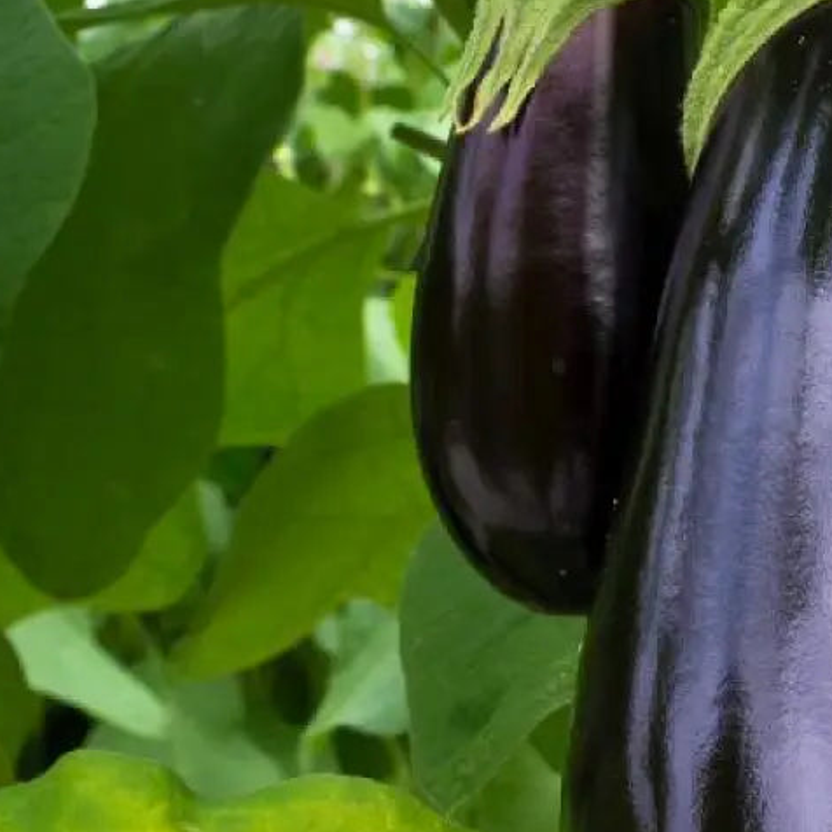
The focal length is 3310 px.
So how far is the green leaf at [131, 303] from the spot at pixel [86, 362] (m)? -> Approximately 0.016 m
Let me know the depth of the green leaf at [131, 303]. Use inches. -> Approximately 26.9 in
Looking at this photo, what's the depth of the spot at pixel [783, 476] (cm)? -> Approximately 42.1 cm
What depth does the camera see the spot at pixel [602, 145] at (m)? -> Approximately 0.494 m
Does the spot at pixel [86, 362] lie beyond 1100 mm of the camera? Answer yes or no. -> No
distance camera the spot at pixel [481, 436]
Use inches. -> Approximately 19.6 in
